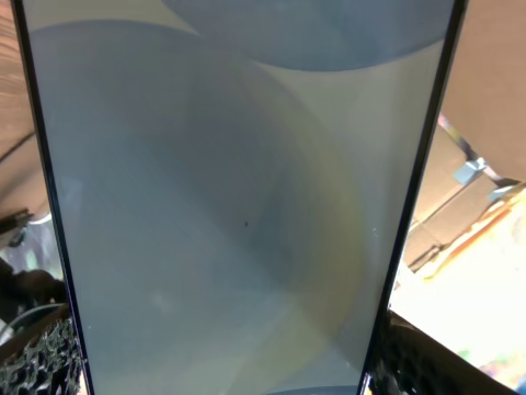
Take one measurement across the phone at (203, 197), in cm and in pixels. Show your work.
Physical size ~ 7.7 cm
Endpoints: (50, 197), (415, 197)
Size in the image = 415 - 50 = 365 px
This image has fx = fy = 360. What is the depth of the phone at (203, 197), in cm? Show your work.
Distance = focal length * physical size / size in the image = 360 * 7.7 / 365 = 7.6 cm
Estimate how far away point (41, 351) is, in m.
0.072
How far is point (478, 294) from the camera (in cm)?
104.9
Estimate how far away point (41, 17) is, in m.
0.062
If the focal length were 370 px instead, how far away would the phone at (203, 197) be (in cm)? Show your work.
Distance = focal length * physical size / size in the image = 370 * 7.7 / 365 = 7.8 cm
